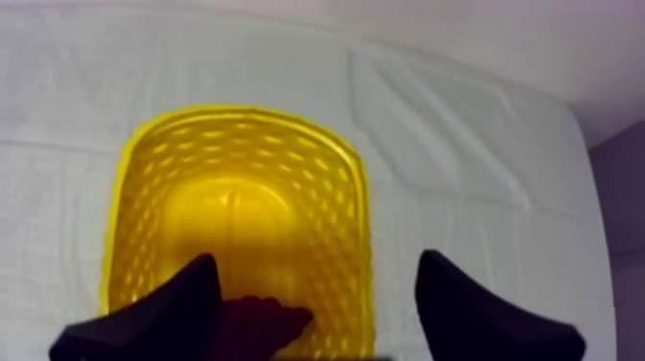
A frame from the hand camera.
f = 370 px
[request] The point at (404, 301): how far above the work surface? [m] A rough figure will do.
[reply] 0.00
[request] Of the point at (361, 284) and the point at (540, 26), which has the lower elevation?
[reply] point at (361, 284)
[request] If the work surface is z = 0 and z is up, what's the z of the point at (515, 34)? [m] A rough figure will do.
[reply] 0.09
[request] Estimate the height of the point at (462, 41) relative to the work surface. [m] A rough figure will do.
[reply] 0.04
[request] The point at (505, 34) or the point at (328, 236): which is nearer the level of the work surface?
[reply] point at (328, 236)
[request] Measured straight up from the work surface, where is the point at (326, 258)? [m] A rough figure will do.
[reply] 0.05
